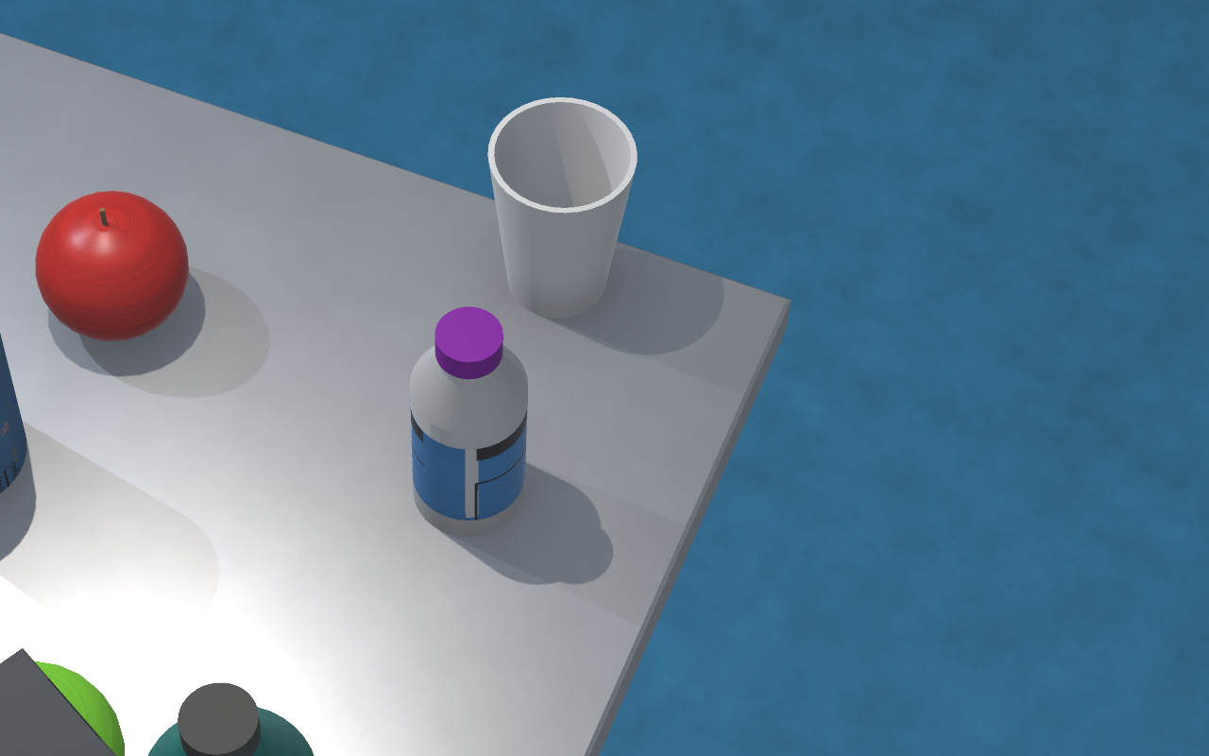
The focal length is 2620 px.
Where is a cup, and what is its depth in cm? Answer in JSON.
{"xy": [560, 174], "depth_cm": 130.0}
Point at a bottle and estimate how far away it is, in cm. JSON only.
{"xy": [468, 426], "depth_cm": 116.3}
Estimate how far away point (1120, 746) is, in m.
2.172
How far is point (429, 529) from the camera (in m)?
1.238
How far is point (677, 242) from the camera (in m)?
2.454
